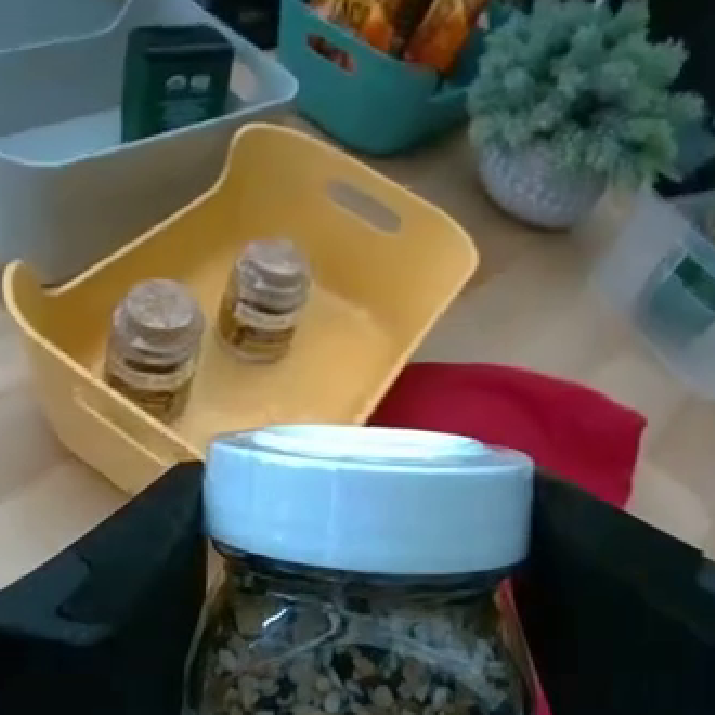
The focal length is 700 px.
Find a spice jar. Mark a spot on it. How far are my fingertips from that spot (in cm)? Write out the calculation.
Where the fingertips would meet: at (338, 500), depth ≈ 11.0 cm
Spice jar: at (365, 512), depth ≈ 7.7 cm
Ahead = object depth − fingertip depth = 7.7 − 11.0 = -3.3 cm
Right of the fingertips ≈ 0.0 cm
Down from the fingertips ≈ -0.4 cm
Straight-line distance = √(ahead² + right² + down²) = √((-3.3)² + 0.0² + (-0.4)²) = 3.3 cm
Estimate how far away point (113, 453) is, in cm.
27.3
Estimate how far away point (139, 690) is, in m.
0.07
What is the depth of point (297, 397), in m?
0.36
